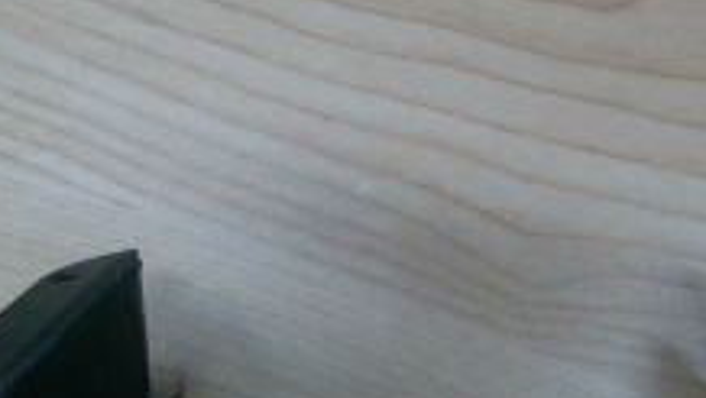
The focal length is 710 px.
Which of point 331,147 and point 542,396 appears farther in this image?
point 331,147

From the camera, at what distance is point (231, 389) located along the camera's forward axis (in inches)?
3.98

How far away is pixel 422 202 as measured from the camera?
0.117m

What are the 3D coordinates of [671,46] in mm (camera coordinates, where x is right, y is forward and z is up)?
(60, 135, 29)

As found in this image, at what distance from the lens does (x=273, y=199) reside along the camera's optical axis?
4.65 inches

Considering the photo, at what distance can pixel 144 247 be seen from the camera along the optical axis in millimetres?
114

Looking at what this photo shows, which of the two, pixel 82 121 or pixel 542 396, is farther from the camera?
pixel 82 121

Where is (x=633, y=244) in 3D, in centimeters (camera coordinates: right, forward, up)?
(4.5, 11.2, -0.7)

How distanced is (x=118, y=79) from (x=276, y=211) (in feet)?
0.138

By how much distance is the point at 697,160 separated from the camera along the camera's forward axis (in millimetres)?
121

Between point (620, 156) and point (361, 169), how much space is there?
0.045 metres

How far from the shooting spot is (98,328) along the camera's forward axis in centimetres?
7.7

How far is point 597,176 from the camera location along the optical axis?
11.9cm

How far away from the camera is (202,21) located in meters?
0.140

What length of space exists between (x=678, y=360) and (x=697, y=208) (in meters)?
0.028

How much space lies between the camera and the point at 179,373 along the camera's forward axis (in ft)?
0.336

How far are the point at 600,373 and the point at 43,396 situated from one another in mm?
75

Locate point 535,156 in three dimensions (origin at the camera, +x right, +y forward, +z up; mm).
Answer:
(31, 122, 7)

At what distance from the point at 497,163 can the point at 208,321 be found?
2.15 inches

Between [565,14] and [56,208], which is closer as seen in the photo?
[56,208]

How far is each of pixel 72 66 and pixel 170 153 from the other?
29 millimetres
